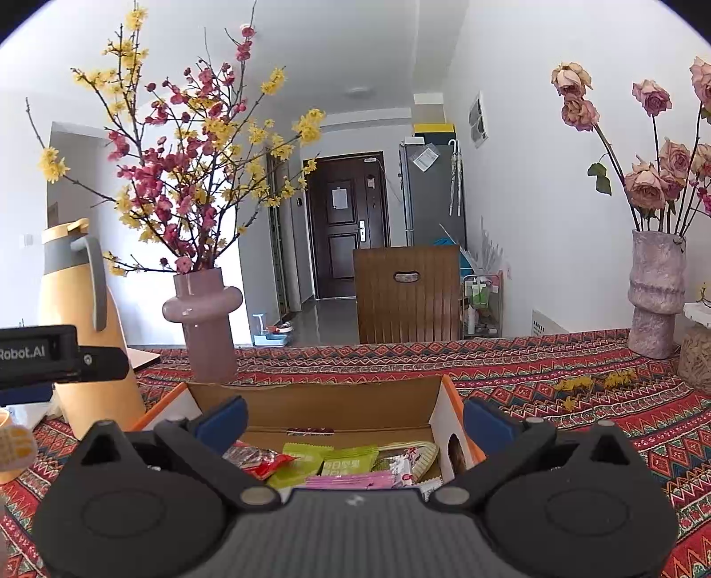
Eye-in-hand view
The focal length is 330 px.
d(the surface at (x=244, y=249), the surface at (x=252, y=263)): 0.2 m.
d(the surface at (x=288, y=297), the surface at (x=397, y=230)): 1.8 m.
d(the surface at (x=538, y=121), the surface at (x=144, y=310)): 3.6 m.
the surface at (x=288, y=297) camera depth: 4.0 m.
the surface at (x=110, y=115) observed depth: 0.3 m.
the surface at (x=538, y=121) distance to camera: 1.0 m.
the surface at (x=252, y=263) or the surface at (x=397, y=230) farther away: The surface at (x=397, y=230).
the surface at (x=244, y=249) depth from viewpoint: 2.8 m.
